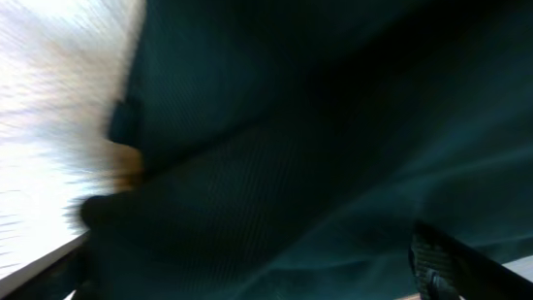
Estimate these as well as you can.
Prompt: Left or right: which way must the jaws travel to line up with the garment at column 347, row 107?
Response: right

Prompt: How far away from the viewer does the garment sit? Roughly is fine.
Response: around 0.10 m

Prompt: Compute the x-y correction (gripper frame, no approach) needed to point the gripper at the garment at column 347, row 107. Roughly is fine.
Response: 0.03 m right, then 0.03 m up

